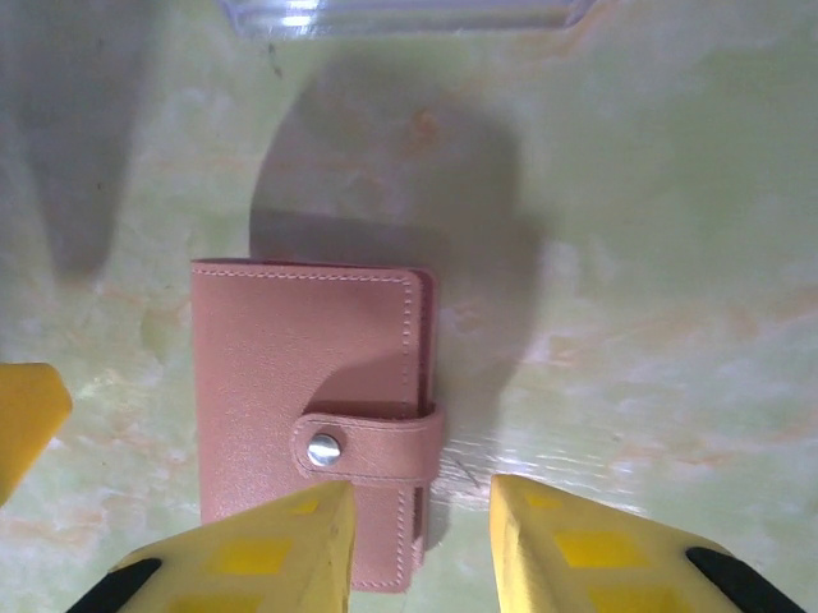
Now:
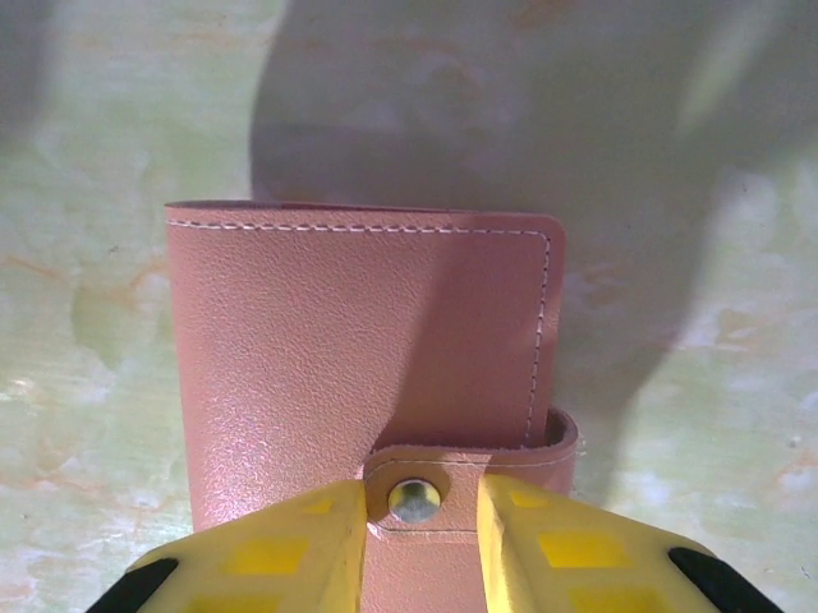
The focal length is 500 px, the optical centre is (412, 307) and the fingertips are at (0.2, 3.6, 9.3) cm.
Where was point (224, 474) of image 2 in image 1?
[218, 440]
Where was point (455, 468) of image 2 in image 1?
[348, 429]
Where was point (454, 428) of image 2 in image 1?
[351, 404]
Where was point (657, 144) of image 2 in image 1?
[497, 224]
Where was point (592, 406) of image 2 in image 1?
[468, 403]
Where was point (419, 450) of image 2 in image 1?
[327, 416]
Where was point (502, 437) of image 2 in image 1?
[385, 412]
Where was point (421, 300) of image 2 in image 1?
[333, 322]
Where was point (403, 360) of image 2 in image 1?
[322, 359]
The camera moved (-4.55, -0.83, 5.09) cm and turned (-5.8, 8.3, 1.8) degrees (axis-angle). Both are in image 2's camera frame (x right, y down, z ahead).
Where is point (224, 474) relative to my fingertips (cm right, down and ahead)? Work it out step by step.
Match in image 1: (218, 440)
Lens distortion: small
With the camera's turn undone = (218, 440) rotated by (5.8, -8.3, -1.8) degrees = (139, 402)
Parallax in x = 139 - 224 = -85 px
Pixels from centre = 139 - 412 = -273 px
Depth = (focal length * move right - pixels from centre * move ahead) / parallax = (500 * (-4.55) - (-273) * 5.09) / (-85) = (-2275 - (-1389.57)) / (-85) = -885.43 / (-85) = 10.4 cm
Right of the camera = (x - centre x) * depth / focal length = (224 - 412) * 10.4 / 500 = -3.9 cm
Down from the camera = (y - centre y) * depth / focal length = (474 - 307) * 10.4 / 500 = 3.5 cm
From the fingertips = (right, down, depth) - fingertips = (-3.9, 3.5, 10.4) - (0.2, 3.6, 9.3) = (-4.1, -0.1, 1.1) cm
If I closed now, would that point be between the fingertips? maybe
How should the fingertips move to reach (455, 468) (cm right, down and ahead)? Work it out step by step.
Match in image 1: (348, 429)
Lens distortion: small
With the camera's turn undone = (348, 429) rotated by (5.8, -8.3, -1.8) degrees = (278, 382)
Parallax in x = 278 - 455 = -177 px
Pixels from centre = 278 - 412 = -134 px
Depth = (focal length * move right - pixels from centre * move ahead) / parallax = (500 * (-4.55) - (-134) * 5.09) / (-177) = (-2275 - (-682.06)) / (-177) = -1592.94 / (-177) = 9.0 cm
Right of the camera = (x - centre x) * depth / focal length = (455 - 412) * 9.0 / 500 = 0.8 cm
Down from the camera = (y - centre y) * depth / focal length = (468 - 307) * 9.0 / 500 = 2.9 cm
From the fingertips = (right, down, depth) - fingertips = (0.8, 2.9, 9.0) - (0.2, 3.6, 9.3) = (0.6, -0.7, -0.3) cm
If I closed now, would that point be between the fingertips? yes
